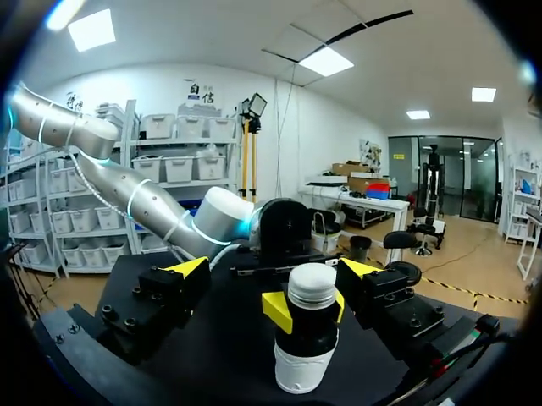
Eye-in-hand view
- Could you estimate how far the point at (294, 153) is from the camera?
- Close to 259 cm.
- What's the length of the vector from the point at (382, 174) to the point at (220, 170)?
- I get 433 cm.
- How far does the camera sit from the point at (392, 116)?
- About 313 cm.
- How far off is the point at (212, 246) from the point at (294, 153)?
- Roughly 243 cm.
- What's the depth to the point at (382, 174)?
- Estimated at 422 cm.
